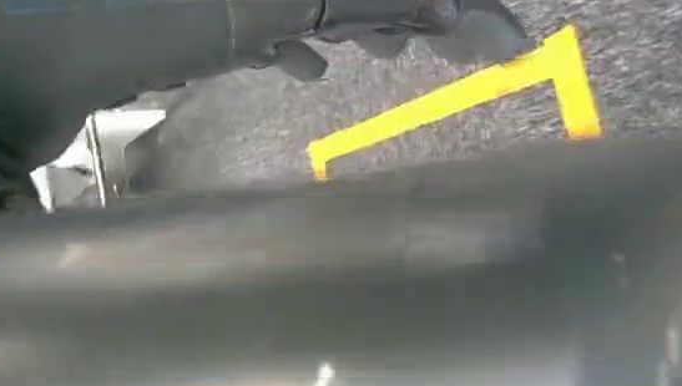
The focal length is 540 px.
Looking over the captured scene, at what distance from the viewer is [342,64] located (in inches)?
34.86

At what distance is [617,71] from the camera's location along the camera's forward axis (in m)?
0.518

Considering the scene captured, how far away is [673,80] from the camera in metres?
0.474

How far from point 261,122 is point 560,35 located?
68.7 cm

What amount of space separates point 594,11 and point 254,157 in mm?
777

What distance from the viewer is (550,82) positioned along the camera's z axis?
0.585 m

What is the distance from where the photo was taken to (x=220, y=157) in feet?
4.199

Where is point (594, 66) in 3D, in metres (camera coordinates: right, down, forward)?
(0.271, -0.135, 0.537)

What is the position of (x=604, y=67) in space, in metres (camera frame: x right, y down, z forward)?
(0.278, -0.132, 0.529)

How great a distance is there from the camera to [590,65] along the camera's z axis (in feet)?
1.772

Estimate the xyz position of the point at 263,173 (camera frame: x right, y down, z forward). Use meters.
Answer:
(-0.156, -0.042, 1.136)

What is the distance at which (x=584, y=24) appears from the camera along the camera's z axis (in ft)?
1.766

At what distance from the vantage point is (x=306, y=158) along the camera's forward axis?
100.6 cm

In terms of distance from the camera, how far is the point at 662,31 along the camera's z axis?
0.475m
